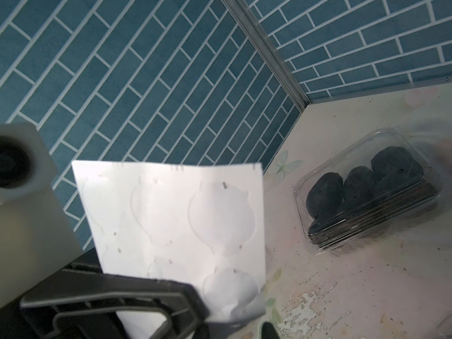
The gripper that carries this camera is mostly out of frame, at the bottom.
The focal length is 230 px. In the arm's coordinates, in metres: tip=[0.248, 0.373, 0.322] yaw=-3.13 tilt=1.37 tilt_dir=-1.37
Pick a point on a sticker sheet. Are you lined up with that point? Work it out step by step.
Sticker sheet: pixel (175, 220)
Going straight down, the gripper lands at: (230, 332)
Offset right in the picture ~ 0.017 m (measured parallel to the ground, though from here the point appears left of the landing spot)
Offset up in the picture ~ 0.016 m
Picture right, in the arm's axes = (cos(yaw), sin(yaw)) = (cos(-3.13), sin(-3.13)) = (-1.000, -0.012)
Picture up, in the arm's axes = (-sin(yaw), cos(yaw)) = (0.012, -1.000)
Move = offset right * picture right + offset up * picture up = 0.017 * (-1.000, -0.012) + 0.016 * (0.012, -1.000) = (-0.017, -0.016) m
Target = tip + move = (0.248, 0.373) + (-0.017, -0.016) = (0.231, 0.357) m
Distance to move = sqrt((-0.017)**2 + (-0.016)**2) = 0.023 m
Lined up (within 0.02 m)? 0.023 >= 0.02, so no
